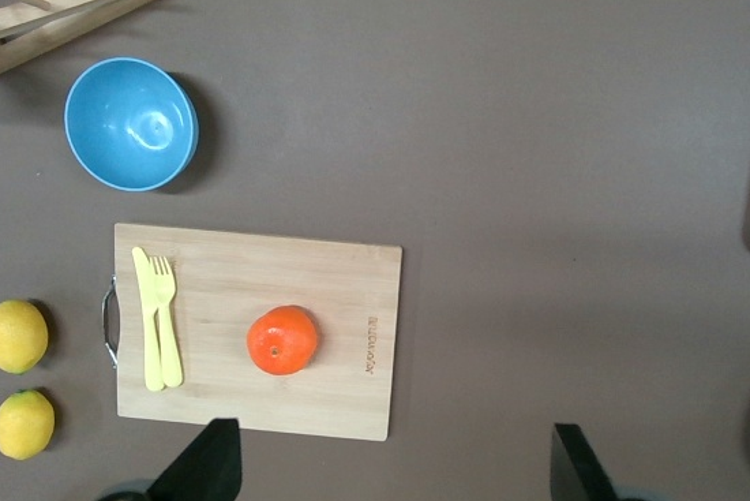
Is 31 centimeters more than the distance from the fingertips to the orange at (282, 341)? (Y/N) N
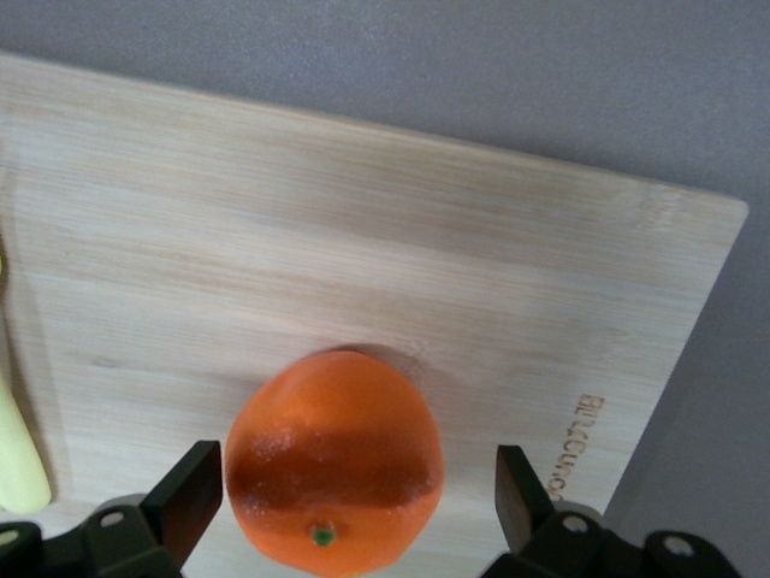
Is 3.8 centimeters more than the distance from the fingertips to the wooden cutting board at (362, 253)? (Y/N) N
